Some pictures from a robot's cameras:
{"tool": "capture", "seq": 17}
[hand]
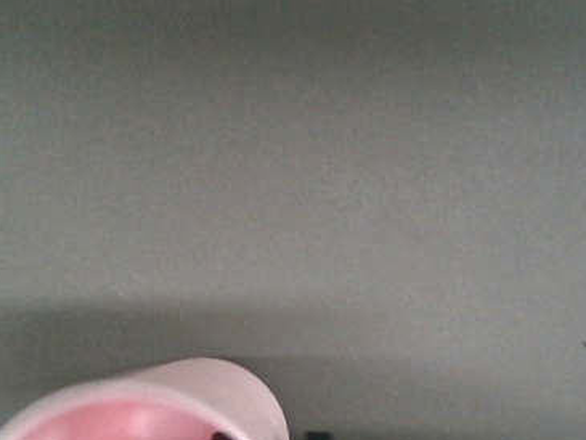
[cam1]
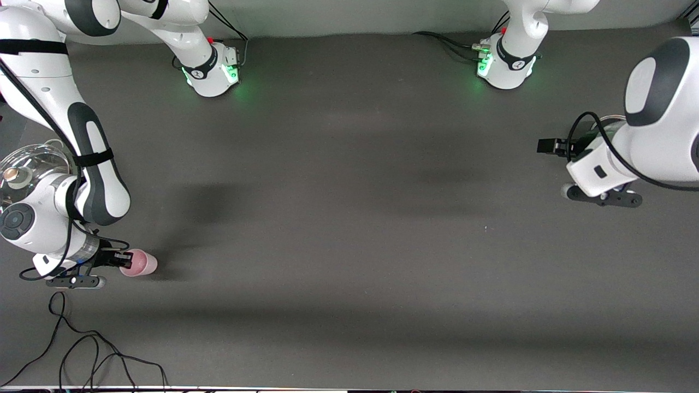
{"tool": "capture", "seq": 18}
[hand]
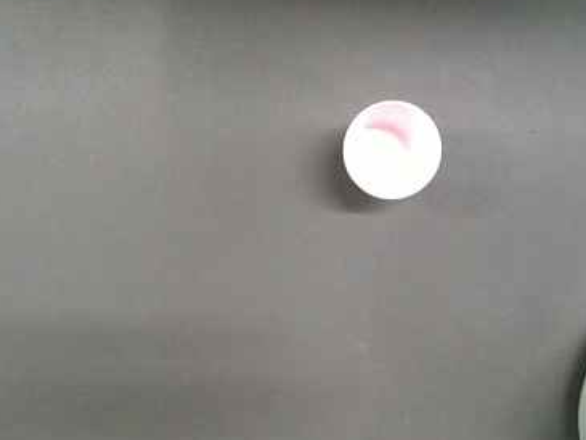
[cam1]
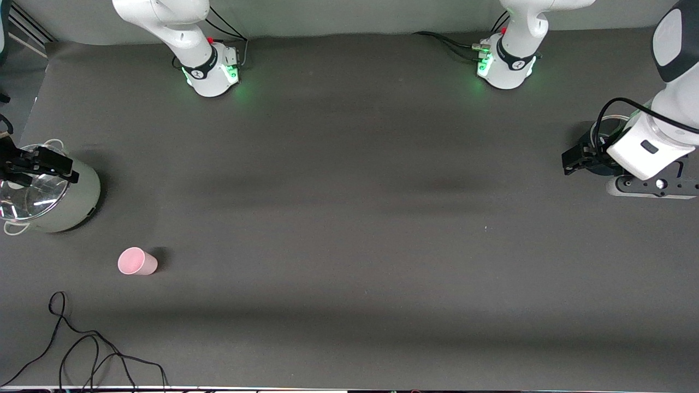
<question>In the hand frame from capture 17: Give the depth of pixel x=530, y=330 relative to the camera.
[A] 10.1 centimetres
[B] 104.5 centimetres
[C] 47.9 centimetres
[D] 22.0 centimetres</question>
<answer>[D] 22.0 centimetres</answer>
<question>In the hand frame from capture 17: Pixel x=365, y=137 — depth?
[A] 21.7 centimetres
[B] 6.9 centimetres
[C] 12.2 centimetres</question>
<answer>[A] 21.7 centimetres</answer>
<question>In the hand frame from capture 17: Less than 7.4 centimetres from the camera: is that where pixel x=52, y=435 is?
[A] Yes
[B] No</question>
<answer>[B] No</answer>
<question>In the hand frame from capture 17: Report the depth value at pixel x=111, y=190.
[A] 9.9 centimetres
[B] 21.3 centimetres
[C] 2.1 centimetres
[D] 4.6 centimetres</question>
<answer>[B] 21.3 centimetres</answer>
